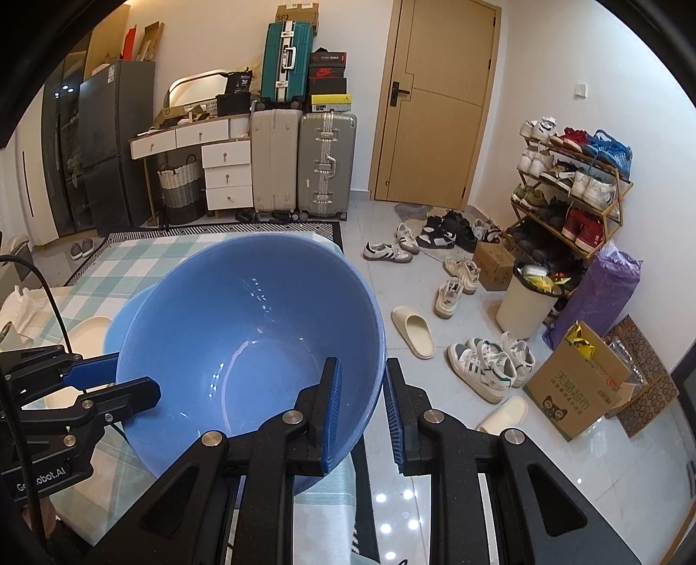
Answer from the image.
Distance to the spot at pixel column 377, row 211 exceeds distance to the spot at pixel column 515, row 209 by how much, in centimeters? 58
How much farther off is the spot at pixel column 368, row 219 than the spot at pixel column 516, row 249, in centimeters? 46
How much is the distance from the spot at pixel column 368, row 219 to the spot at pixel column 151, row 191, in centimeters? 177
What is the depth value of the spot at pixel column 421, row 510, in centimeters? 52
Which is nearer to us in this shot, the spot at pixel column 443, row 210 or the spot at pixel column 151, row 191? spot at pixel column 151, row 191
